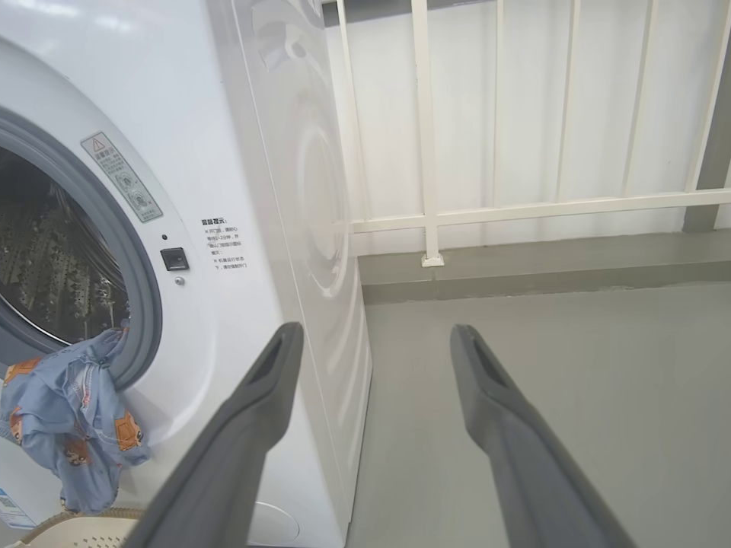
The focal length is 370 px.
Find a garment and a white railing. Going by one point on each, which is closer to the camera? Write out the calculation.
Garment: pixel (63, 415), depth ≈ 40.8 cm
White railing: pixel (621, 202), depth ≈ 111.0 cm
Compare the depths: 40.8 < 111.0
Closer: garment
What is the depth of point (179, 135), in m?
0.283
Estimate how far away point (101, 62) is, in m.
0.263
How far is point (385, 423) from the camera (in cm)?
75.6
